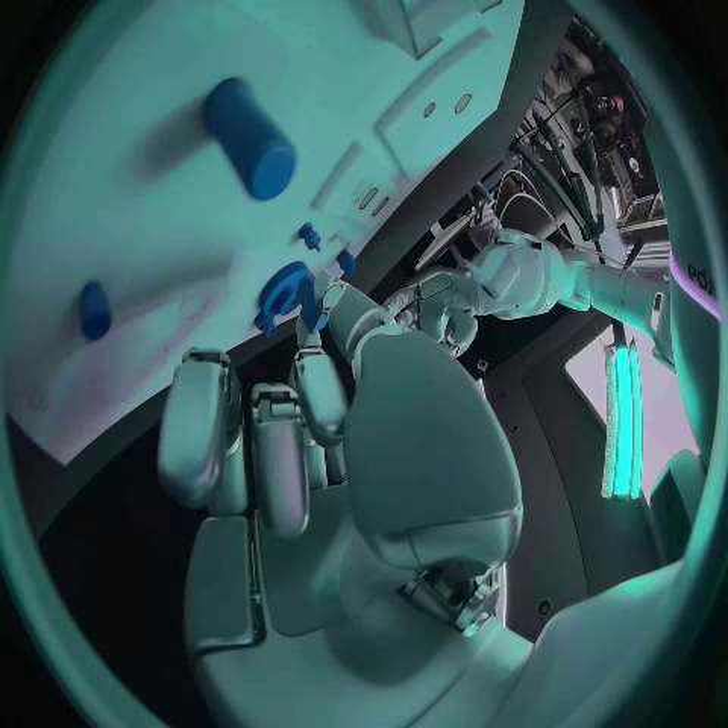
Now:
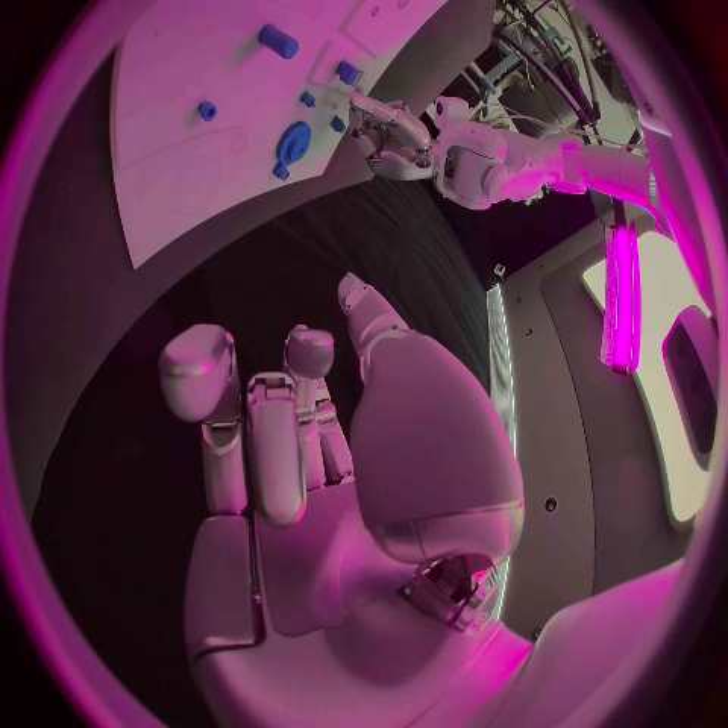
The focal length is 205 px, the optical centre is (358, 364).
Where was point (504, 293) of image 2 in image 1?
[487, 389]
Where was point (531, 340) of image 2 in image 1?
[516, 437]
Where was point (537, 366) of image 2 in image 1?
[524, 464]
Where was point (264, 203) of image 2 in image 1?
[243, 347]
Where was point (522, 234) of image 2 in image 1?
[504, 329]
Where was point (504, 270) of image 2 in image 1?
[486, 365]
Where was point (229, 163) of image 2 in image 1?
[183, 332]
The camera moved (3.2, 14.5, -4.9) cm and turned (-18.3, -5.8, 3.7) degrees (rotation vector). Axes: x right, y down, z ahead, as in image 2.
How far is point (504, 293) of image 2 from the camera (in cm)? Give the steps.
In image 1: (487, 389)
Lens distortion: too large to triangulate
Depth ≈ 217.7 cm
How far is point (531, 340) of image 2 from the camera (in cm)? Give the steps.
In image 1: (516, 437)
Lens distortion: too large to triangulate
Depth ≈ 150.5 cm
